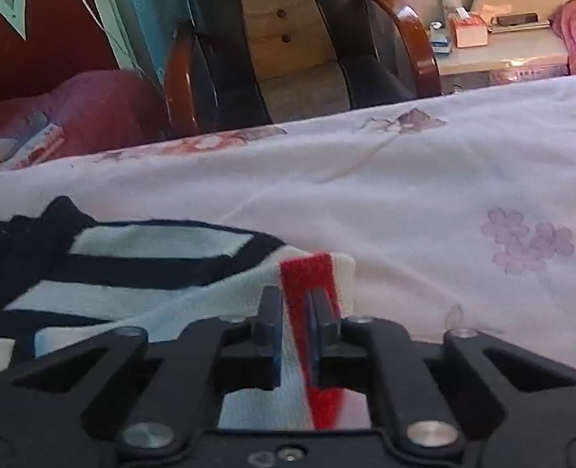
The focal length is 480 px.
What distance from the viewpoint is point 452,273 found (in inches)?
7.56

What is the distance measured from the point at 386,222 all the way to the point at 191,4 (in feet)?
3.494

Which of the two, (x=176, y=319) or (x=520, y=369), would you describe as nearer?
(x=520, y=369)

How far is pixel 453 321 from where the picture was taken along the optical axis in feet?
0.572

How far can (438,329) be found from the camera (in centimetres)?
17.4

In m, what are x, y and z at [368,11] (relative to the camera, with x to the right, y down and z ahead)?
(0.205, -0.563, 1.118)

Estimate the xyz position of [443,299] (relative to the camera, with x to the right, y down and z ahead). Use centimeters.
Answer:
(6.2, 2.7, 18.4)

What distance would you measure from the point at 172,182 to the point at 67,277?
8.7 centimetres

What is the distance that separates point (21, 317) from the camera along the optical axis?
220 millimetres

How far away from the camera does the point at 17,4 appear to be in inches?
52.24

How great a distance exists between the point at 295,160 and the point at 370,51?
100.6 cm

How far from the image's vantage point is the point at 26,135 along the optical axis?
124.0 cm

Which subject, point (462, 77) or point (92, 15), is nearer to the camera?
point (462, 77)

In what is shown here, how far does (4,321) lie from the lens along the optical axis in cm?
22.0

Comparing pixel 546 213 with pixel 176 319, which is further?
pixel 546 213

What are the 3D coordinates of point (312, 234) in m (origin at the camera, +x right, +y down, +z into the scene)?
(0.011, 0.001, 0.229)

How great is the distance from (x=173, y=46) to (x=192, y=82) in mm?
180

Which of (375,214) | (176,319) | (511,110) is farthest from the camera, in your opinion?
(511,110)

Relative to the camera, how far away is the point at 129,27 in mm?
1396

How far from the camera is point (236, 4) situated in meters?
1.073

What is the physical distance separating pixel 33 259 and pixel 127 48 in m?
1.381

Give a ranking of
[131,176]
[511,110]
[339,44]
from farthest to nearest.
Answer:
[339,44]
[131,176]
[511,110]

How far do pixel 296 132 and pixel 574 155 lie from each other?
0.562 ft
